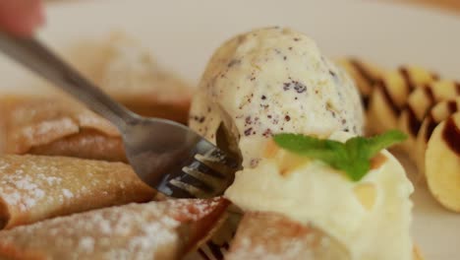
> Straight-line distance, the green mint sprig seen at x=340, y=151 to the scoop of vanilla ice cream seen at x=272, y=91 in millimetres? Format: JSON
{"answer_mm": 37}
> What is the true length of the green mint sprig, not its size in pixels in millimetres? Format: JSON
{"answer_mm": 37}
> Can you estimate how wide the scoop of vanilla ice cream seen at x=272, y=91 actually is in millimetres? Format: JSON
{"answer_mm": 50}
